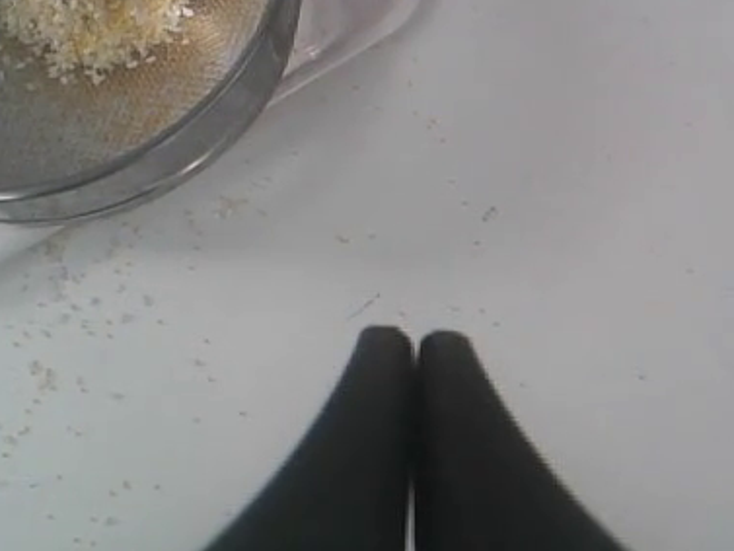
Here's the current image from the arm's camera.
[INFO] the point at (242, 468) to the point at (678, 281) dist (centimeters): 19
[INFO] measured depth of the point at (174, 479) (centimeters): 39
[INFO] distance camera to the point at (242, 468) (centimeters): 39
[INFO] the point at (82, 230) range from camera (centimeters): 43
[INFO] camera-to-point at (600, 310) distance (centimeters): 39
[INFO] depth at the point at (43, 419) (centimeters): 40
